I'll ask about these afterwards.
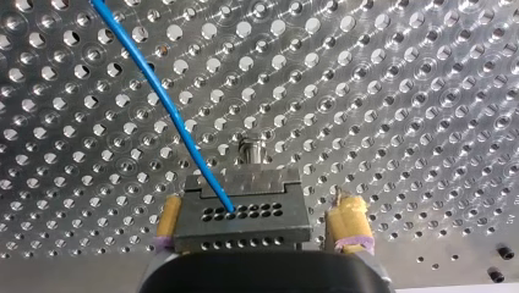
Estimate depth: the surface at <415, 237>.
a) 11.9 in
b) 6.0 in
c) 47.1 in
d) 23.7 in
a
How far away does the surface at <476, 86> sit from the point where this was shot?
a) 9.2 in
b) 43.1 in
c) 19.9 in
a
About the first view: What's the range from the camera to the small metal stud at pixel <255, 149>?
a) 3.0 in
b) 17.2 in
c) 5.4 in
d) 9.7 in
d
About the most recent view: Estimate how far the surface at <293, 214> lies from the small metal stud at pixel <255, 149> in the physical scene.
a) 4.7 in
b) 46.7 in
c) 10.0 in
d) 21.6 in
a
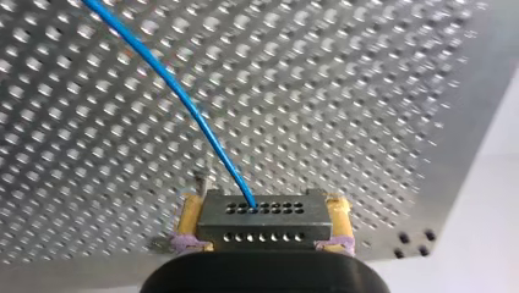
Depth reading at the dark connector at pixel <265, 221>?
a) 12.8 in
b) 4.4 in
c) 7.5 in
b
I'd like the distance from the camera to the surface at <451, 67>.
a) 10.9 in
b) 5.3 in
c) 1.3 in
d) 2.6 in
a
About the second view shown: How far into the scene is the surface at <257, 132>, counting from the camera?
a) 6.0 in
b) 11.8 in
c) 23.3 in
b
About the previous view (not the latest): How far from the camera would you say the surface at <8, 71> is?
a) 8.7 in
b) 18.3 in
a
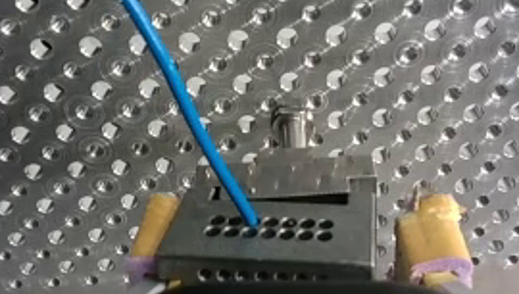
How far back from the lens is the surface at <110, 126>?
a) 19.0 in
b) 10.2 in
b
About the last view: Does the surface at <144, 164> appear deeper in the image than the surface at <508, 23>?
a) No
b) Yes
b
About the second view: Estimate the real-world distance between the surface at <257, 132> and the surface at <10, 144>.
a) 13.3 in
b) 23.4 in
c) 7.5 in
c
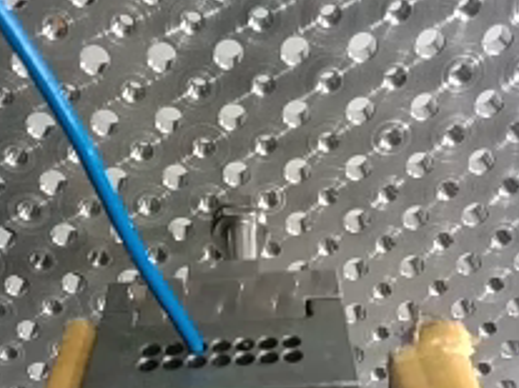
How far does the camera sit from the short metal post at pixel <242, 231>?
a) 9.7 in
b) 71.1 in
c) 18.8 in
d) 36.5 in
a
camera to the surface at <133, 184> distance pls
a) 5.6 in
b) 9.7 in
b
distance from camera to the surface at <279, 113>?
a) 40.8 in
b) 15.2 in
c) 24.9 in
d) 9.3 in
d
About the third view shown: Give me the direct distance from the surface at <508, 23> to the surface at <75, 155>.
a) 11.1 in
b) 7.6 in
b
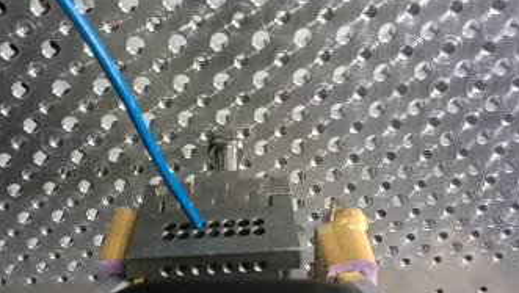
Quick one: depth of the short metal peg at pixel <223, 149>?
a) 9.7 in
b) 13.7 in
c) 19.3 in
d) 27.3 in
a
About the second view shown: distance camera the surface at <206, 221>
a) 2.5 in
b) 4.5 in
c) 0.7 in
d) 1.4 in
b
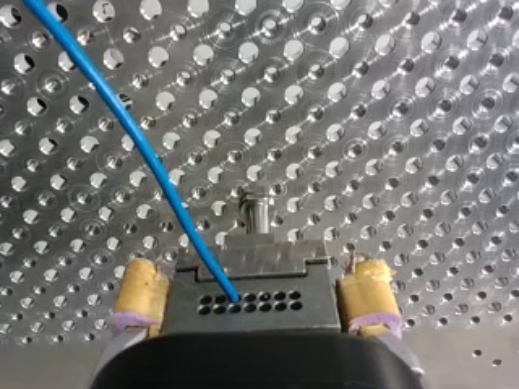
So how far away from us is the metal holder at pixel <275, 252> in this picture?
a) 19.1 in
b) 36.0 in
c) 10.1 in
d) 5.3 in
d
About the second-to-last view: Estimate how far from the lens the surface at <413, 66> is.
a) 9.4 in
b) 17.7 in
a
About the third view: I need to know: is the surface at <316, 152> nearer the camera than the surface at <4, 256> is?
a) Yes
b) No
a
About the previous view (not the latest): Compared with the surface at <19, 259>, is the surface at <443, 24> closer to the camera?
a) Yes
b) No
a
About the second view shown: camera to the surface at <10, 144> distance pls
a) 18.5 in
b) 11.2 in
b
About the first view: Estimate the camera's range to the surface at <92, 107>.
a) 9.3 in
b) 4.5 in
a
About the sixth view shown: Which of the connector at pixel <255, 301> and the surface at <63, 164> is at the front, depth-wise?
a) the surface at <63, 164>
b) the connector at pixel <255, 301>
b
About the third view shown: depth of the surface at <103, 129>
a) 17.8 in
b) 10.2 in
b
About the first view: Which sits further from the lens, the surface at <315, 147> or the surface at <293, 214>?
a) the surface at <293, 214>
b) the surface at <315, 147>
b
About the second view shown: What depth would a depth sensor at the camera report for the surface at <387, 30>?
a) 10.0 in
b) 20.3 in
a
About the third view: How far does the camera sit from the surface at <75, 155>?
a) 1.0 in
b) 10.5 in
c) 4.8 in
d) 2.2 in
b
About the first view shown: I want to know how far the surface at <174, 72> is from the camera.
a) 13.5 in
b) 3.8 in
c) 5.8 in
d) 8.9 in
d
